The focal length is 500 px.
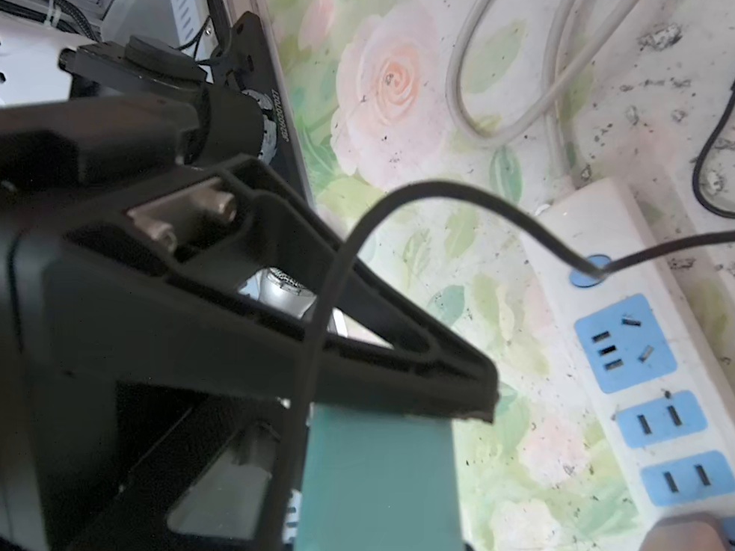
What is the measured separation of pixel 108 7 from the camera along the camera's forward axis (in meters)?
0.65

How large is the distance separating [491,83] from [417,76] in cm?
5.6

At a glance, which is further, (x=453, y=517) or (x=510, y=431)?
(x=510, y=431)

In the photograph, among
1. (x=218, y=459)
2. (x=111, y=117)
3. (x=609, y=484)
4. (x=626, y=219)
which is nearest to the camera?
(x=111, y=117)

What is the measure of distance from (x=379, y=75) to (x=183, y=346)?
0.31m

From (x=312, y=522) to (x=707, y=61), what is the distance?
0.26 metres

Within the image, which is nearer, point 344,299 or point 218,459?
point 344,299

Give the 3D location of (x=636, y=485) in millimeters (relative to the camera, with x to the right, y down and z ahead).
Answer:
(121, 88, 222)

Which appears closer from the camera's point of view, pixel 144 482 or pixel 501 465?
pixel 144 482

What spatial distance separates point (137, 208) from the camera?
88 mm

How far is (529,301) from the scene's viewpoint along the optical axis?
0.28 meters

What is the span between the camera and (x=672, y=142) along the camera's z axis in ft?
0.78

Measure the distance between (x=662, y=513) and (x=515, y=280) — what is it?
12.6 centimetres

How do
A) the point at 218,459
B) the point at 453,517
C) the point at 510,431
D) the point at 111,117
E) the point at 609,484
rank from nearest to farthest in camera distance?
the point at 453,517 → the point at 111,117 → the point at 218,459 → the point at 609,484 → the point at 510,431

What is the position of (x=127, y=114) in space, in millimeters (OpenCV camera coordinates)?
(-52, -33, 111)

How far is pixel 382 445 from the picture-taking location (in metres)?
0.09

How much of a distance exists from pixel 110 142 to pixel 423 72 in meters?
0.27

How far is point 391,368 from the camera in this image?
9.0 cm

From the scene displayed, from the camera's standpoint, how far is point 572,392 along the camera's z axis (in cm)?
26.7

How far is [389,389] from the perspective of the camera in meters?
0.09

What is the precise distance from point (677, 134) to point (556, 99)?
2.46 inches

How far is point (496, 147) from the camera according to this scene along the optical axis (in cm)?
29.6

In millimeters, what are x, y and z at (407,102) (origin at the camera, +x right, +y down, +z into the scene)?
(27, -107, 338)
